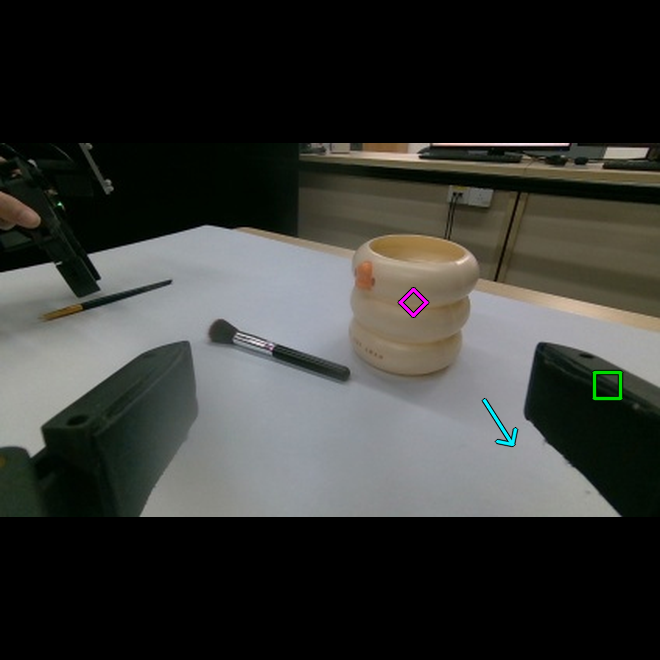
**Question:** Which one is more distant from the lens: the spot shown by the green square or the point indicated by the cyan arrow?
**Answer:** The point indicated by the cyan arrow

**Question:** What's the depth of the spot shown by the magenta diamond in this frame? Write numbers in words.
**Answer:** Twenty-five centimetres

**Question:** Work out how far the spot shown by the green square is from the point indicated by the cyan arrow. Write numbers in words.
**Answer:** Nineteen centimetres

